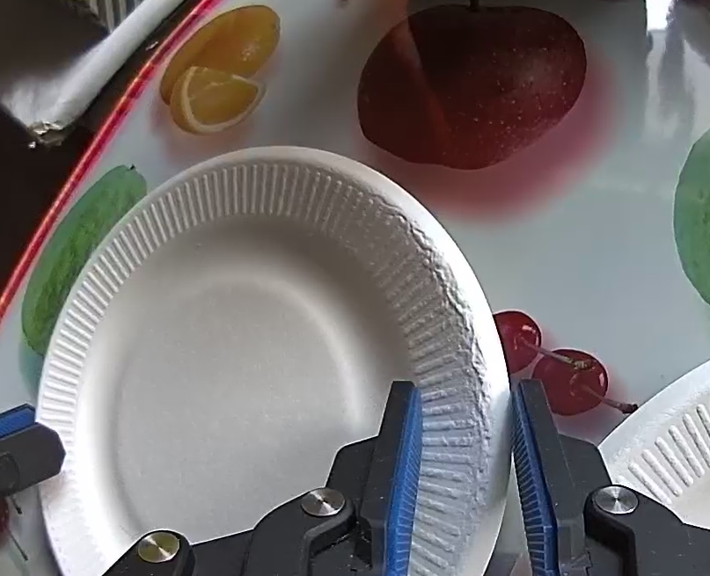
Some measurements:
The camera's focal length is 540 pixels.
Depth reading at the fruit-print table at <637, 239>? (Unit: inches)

5.3

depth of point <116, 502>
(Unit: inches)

6.6

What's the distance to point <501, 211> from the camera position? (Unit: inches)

6.1

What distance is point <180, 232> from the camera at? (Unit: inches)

7.2

